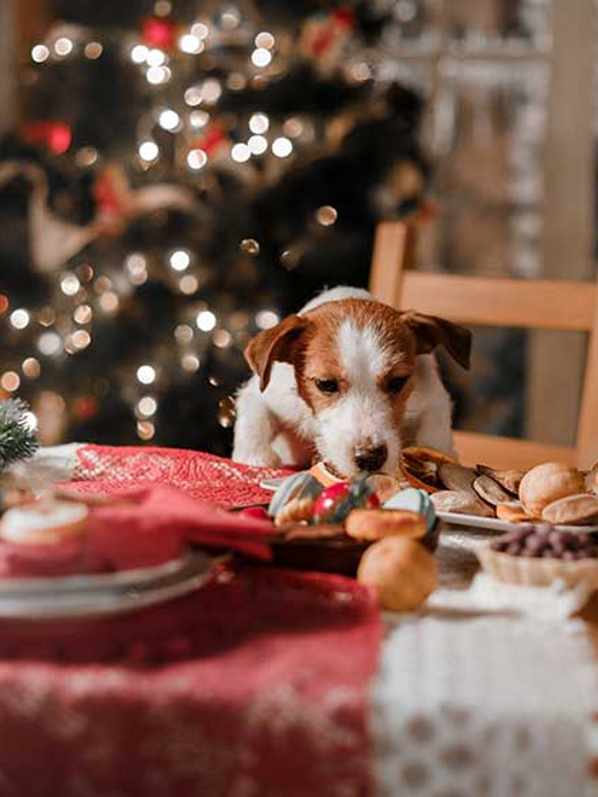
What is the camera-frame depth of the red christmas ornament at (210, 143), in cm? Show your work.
Edge pixels: (223, 127), (204, 152)
Actual size across the line of sight ≈ 7.9 cm
Apparent size = sqrt((223 - 204)^2 + (152 - 127)^2) = 31 px
Focal length ≈ 1160 px
Depth = focal length * actual size / apparent size = 1160 * 7.9 / 31 = 295.6 cm
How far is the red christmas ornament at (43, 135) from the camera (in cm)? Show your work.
Edge pixels: (23, 125), (70, 148)
Actual size across the line of sight ≈ 14.2 cm
Apparent size = sqrt((70 - 23)^2 + (148 - 125)^2) = 52 px
Depth = focal length * actual size / apparent size = 1160 * 14.2 / 52 = 316.8 cm
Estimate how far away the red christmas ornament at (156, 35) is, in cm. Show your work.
Edge pixels: (141, 32), (176, 32)
Actual size across the line of sight ≈ 9.0 cm
Apparent size = 176 - 141 = 35 px
Depth = focal length * actual size / apparent size = 1160 * 9.0 / 35 = 298.3 cm
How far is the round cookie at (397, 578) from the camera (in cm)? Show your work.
Edge pixels: (356, 574), (437, 574)
Actual size across the line of sight ≈ 5.7 cm
Apparent size = 437 - 356 = 81 px
Depth = focal length * actual size / apparent size = 1160 * 5.7 / 81 = 81.6 cm
